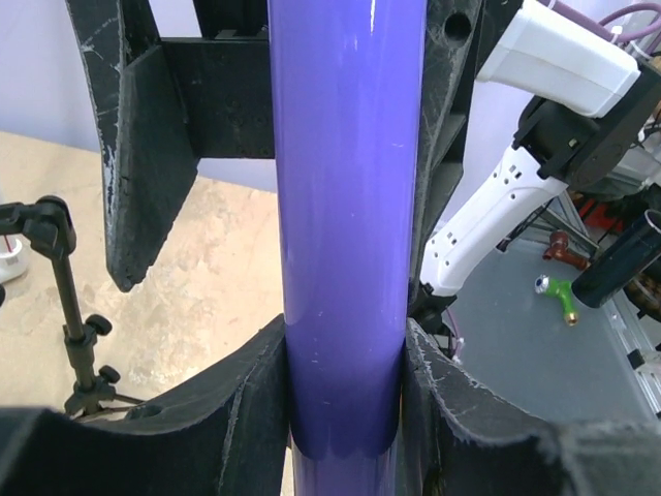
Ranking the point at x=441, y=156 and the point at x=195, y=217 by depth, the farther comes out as the point at x=195, y=217.
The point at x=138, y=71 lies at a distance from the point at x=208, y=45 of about 2.8 cm.
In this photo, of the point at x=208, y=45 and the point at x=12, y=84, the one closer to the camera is the point at x=208, y=45.
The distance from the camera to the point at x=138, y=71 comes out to 14.2 cm.
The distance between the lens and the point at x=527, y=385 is 66.2 cm.
